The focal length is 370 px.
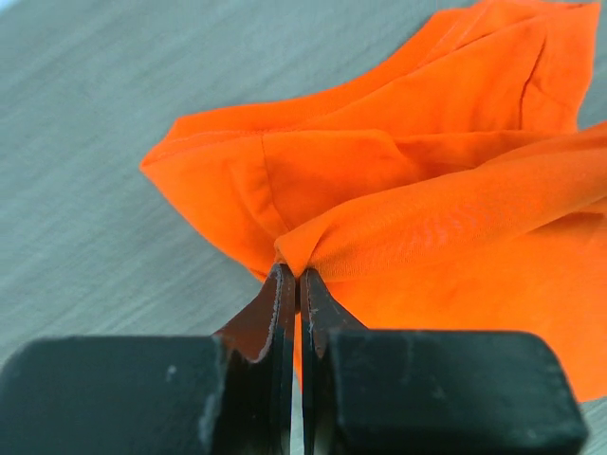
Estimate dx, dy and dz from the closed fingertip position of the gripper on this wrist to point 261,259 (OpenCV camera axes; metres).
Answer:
(-0.021, -0.002, 0.059)

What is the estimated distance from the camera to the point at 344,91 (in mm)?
227

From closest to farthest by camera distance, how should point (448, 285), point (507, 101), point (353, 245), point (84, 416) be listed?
point (84, 416)
point (353, 245)
point (448, 285)
point (507, 101)

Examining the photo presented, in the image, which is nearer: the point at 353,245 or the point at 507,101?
the point at 353,245

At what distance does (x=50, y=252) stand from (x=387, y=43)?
251 mm

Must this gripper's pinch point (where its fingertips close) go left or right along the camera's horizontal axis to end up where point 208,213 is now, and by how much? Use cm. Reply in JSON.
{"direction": "left", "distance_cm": 4.9}

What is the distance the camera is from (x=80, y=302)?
0.233m

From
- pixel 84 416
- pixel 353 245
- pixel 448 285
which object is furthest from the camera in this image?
pixel 448 285

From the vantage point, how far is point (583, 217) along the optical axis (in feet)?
0.629

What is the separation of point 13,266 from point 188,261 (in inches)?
4.41

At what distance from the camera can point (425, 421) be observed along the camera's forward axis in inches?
1.16

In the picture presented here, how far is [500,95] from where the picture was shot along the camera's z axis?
21.6 cm

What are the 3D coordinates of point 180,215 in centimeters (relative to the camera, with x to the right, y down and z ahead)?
(-7.8, -0.9, 23.3)

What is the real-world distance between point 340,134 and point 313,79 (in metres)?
0.053

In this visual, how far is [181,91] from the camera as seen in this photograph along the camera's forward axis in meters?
0.234

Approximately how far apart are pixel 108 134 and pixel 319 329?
0.702 feet

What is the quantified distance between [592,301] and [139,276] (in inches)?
10.21

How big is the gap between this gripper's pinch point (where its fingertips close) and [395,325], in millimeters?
74

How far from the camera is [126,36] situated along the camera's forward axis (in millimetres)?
234

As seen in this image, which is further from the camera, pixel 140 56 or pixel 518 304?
pixel 140 56

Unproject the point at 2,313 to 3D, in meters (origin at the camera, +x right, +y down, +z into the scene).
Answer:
(-0.191, 0.053, 0.233)

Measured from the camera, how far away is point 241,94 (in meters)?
0.234

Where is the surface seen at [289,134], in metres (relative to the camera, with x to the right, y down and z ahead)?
(-0.008, -0.052, 0.204)

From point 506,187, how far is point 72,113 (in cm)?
25.0

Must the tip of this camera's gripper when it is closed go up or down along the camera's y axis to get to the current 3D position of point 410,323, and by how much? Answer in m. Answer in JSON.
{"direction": "down", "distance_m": 0.031}

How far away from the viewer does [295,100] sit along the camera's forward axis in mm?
227

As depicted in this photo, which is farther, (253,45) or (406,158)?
(253,45)
